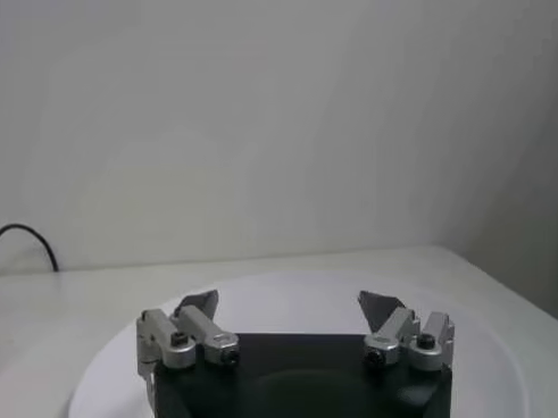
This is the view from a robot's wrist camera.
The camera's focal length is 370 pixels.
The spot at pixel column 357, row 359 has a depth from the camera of 0.146m.
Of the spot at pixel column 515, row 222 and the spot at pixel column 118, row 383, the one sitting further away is the spot at pixel column 515, row 222.
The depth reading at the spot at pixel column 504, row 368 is 0.259m.
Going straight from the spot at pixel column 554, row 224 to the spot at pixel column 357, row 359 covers 0.619m.
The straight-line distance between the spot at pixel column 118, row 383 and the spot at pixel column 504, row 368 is 0.283m.
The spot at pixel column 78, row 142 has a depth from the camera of 0.566m.
